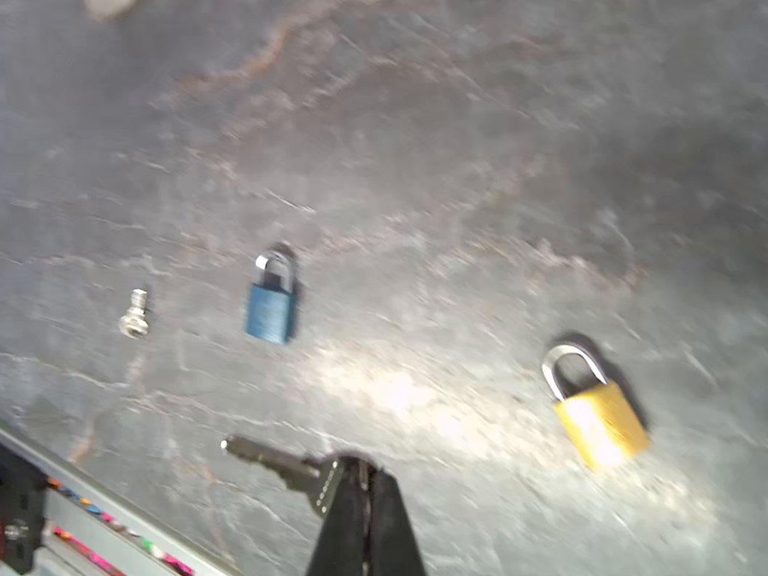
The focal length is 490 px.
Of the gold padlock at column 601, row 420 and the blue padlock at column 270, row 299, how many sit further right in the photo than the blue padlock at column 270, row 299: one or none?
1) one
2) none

1)

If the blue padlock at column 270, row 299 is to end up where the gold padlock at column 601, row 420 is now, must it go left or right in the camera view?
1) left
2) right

2)

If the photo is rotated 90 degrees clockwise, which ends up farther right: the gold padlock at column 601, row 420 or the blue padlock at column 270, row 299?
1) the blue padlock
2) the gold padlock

1)

